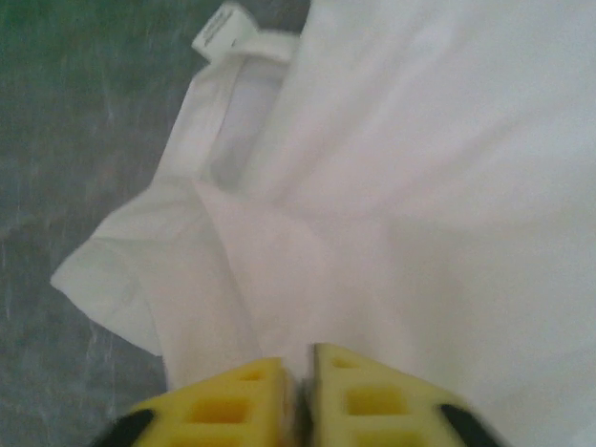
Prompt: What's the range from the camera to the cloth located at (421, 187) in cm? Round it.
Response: Approximately 14 centimetres.

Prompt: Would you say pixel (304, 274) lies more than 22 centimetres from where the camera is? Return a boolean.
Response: False

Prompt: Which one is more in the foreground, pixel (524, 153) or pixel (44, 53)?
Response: Pixel (524, 153) is closest.

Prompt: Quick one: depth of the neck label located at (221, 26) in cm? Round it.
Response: It's about 16 centimetres away.

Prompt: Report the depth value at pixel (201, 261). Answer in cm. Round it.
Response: I'd say 14 centimetres.

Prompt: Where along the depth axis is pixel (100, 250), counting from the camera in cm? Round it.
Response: Depth: 15 centimetres.

